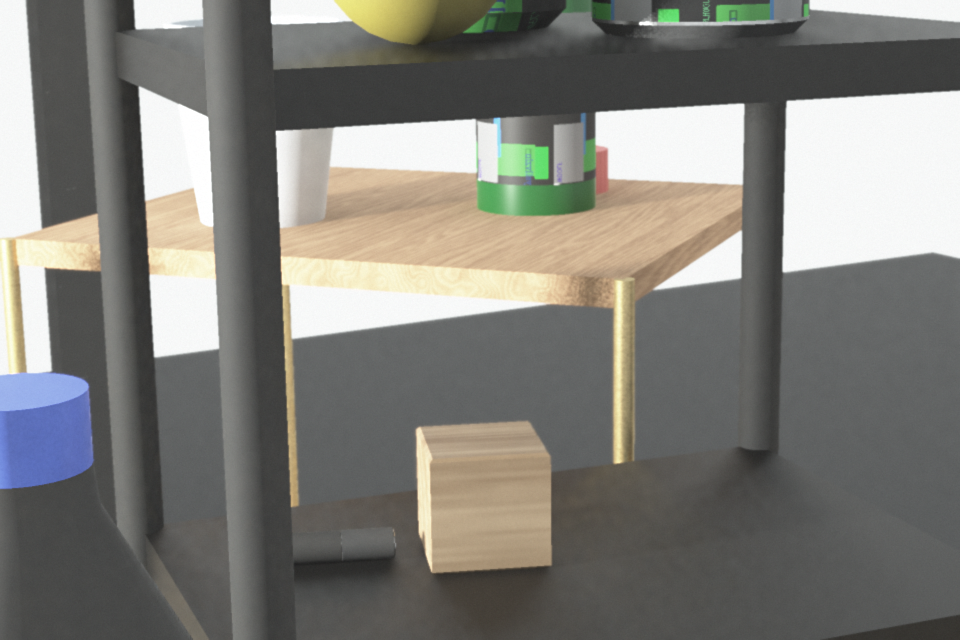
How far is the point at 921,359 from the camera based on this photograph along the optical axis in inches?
203.05

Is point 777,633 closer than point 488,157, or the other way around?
point 777,633

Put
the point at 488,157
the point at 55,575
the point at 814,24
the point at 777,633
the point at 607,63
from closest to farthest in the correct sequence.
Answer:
the point at 55,575 < the point at 607,63 < the point at 777,633 < the point at 814,24 < the point at 488,157

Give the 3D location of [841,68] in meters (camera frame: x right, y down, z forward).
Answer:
(0.100, -0.070, 0.497)

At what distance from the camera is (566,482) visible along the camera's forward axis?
68.4cm

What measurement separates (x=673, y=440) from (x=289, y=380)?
3.38 m

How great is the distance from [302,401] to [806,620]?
430.5 centimetres

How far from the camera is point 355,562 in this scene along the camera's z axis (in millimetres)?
603

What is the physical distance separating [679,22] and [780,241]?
205mm

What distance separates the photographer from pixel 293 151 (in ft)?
2.74

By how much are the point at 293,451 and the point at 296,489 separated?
0.03m

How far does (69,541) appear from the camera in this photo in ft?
1.18

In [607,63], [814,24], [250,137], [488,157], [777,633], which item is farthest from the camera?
[488,157]

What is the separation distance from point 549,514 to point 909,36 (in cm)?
19.3

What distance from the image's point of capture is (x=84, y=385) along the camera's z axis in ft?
1.21

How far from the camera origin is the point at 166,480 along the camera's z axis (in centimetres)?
415.7

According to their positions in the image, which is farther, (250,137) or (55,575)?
(250,137)

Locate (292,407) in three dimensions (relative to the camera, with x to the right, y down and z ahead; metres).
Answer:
(-0.115, 0.054, 1.093)

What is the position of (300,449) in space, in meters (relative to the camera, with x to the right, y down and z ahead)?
(-0.440, 0.317, 4.382)

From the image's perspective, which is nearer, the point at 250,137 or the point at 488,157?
the point at 250,137

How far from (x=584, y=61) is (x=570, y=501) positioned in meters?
0.24

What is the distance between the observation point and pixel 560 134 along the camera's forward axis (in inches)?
33.89

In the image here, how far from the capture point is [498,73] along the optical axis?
0.46 meters
